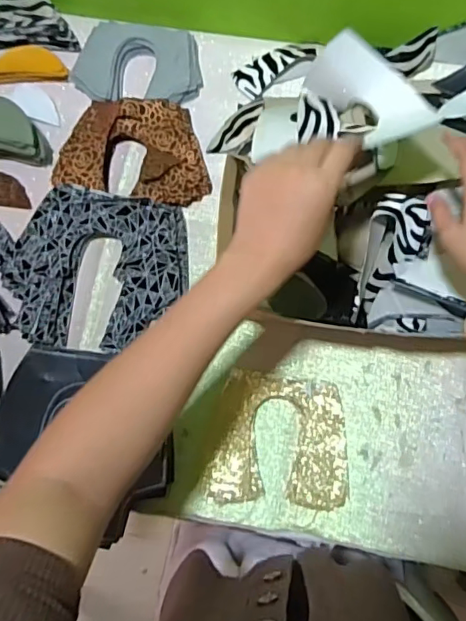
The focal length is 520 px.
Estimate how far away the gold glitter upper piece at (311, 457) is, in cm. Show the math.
Edge pixels: (203, 471), (348, 471)
Real size ≈ 15.9 cm
Apparent size = 348 - 203 = 145 px
Distance = focal length · real size / apparent size = 520 · 15.9 / 145 = 57.0 cm
